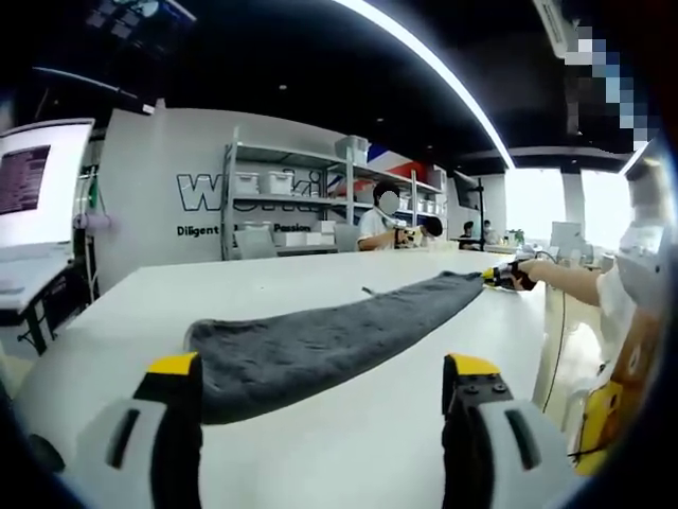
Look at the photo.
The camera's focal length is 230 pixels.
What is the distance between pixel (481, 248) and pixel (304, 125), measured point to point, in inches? 116.2 inches
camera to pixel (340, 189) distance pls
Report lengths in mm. 3309 millimetres
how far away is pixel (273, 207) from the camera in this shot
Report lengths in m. 2.665 metres
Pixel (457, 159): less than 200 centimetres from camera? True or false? false
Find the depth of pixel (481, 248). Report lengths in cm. 193.7 centimetres
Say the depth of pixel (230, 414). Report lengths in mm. 142 millimetres
